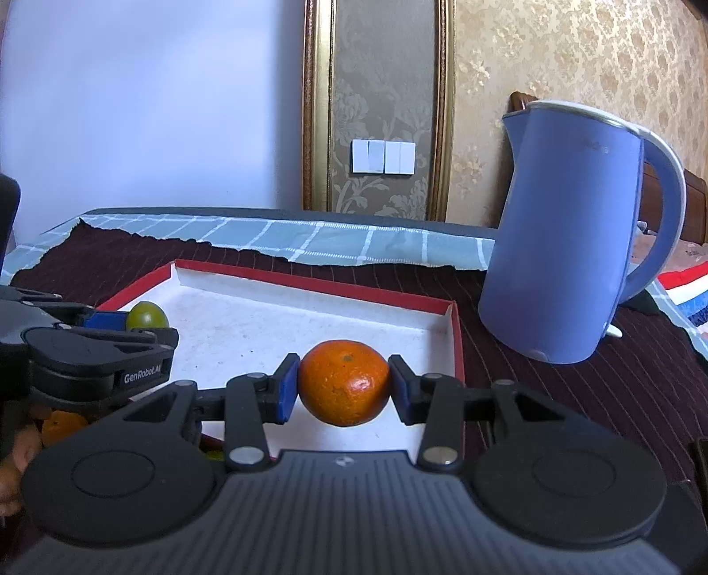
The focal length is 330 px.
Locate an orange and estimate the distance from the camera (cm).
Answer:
(344, 382), 11.8 cm

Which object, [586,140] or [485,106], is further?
[485,106]

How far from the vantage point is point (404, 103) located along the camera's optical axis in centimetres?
79.0

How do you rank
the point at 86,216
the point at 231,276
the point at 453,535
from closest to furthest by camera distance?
the point at 453,535 → the point at 231,276 → the point at 86,216

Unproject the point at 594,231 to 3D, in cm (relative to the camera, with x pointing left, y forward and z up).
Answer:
(-20.8, 21.4, 4.1)

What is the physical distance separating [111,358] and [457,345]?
0.229 meters

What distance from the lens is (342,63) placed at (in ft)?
2.395

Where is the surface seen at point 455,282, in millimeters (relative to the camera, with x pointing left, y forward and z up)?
(-140, 398, -3)

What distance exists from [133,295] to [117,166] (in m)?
0.852

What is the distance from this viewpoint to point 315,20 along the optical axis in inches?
25.42

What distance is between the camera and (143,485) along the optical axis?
0.041 m

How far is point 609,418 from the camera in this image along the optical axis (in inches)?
7.41

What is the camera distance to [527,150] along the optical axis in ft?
0.807

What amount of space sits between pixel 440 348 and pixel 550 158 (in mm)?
190

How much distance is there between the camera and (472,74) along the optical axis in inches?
31.66

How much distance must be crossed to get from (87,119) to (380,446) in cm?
123.9

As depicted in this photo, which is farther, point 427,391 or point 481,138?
point 481,138

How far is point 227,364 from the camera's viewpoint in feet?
0.838

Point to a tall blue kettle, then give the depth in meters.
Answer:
(571, 239), 0.226 meters

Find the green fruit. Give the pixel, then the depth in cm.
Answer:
(147, 314), 20.2 cm
